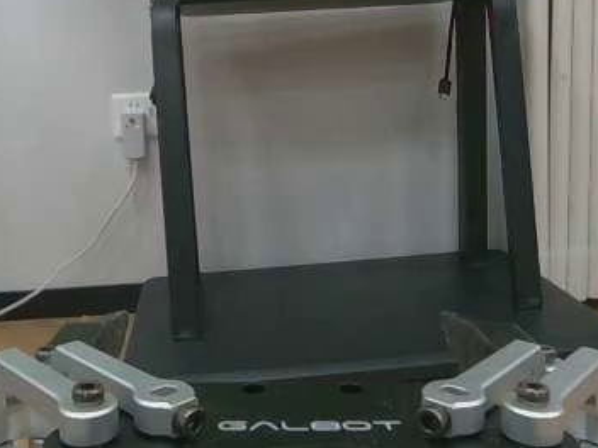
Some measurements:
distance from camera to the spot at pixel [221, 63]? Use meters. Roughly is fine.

1.2 metres.

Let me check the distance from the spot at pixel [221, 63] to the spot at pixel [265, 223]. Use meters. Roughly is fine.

0.3 metres.

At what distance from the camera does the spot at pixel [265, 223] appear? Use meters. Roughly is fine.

1.3 metres.

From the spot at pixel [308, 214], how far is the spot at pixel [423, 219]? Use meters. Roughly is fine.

0.2 metres.

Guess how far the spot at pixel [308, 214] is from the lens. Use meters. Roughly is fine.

1.3 metres.

